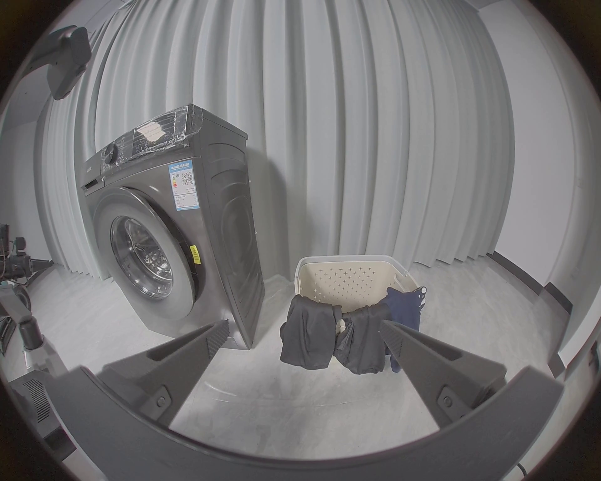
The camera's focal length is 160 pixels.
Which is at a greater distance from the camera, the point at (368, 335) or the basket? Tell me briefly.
I think the basket.
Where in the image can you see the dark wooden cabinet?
This photo doesn't show any dark wooden cabinet.
